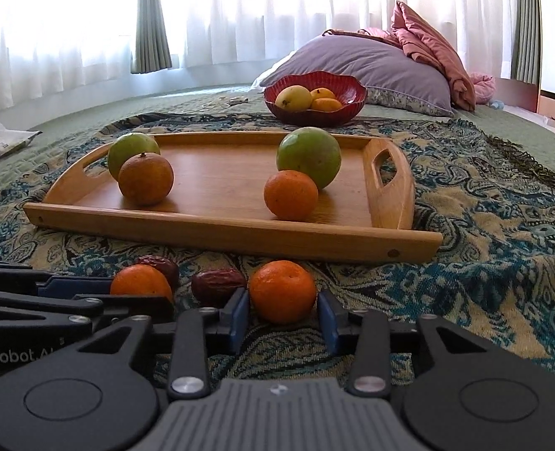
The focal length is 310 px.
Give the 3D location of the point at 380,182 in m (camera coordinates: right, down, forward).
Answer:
(0.096, -0.040, 0.280)

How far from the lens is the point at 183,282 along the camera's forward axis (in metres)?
0.187

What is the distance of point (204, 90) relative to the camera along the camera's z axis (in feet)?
4.864

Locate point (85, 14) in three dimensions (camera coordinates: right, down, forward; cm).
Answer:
(-99.0, -107.2, 109.1)

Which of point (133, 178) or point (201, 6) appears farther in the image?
point (201, 6)

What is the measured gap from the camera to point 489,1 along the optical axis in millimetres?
1059

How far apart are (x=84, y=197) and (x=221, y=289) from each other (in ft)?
0.802

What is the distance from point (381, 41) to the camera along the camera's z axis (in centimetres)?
98.7

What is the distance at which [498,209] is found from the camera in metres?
0.250

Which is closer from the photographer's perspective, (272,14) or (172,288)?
(172,288)

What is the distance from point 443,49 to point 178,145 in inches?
39.20

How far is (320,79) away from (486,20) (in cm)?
136.8

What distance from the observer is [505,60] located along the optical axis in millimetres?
1196

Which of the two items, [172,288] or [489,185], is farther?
[489,185]

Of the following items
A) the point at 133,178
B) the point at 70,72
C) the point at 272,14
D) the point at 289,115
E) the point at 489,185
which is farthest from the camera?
the point at 272,14

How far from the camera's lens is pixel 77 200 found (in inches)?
11.29

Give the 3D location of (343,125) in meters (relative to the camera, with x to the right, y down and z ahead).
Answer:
(0.127, -0.194, 0.575)

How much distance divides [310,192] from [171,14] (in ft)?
6.224

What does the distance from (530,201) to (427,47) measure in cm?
90.8

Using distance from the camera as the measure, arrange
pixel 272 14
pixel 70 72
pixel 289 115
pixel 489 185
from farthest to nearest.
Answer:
1. pixel 272 14
2. pixel 70 72
3. pixel 289 115
4. pixel 489 185

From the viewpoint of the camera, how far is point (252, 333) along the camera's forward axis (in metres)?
0.151

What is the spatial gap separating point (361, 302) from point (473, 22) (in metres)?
1.807

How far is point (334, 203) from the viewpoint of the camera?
0.860 ft
